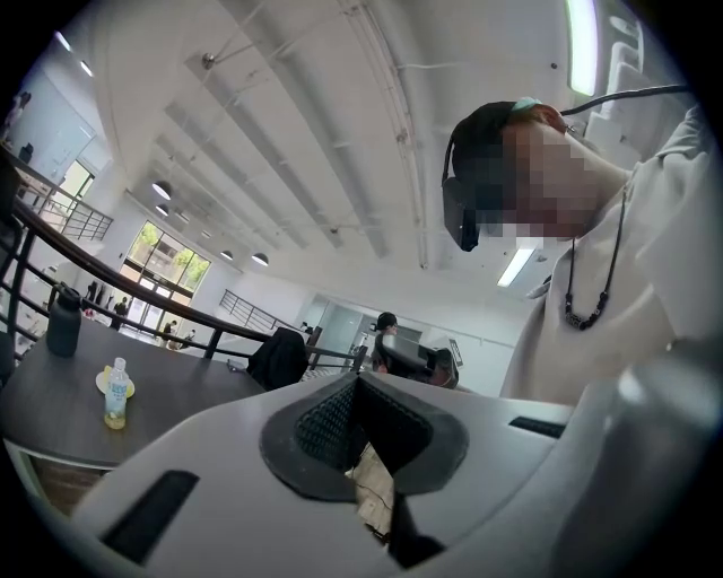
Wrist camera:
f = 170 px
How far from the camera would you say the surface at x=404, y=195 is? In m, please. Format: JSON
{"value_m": 2.05}
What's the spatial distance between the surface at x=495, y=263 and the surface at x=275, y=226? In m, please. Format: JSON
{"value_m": 4.56}
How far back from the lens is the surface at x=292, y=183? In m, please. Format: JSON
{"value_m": 2.56}
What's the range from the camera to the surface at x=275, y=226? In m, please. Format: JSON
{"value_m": 3.86}
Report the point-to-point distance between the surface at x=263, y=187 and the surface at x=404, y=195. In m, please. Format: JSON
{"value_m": 2.75}
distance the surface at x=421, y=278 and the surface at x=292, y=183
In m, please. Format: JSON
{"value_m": 2.91}
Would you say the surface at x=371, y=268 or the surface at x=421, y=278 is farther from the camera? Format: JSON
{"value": "surface at x=371, y=268"}
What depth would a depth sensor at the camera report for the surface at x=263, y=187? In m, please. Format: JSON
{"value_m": 2.90}
